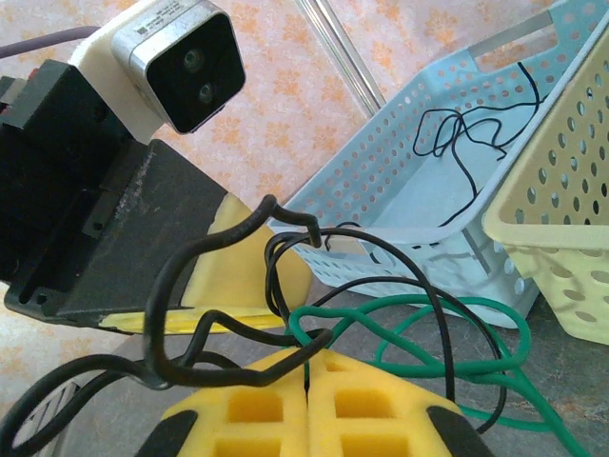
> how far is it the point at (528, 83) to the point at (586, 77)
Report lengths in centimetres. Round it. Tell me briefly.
I get 18 centimeters.
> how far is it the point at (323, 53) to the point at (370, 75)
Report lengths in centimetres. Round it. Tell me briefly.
I get 10 centimeters.
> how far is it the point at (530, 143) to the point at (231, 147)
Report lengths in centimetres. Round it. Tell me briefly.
I get 53 centimeters.
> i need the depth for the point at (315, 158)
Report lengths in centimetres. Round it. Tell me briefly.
About 71 centimeters.
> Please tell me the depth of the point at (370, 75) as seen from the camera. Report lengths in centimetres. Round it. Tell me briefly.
69 centimeters from the camera.
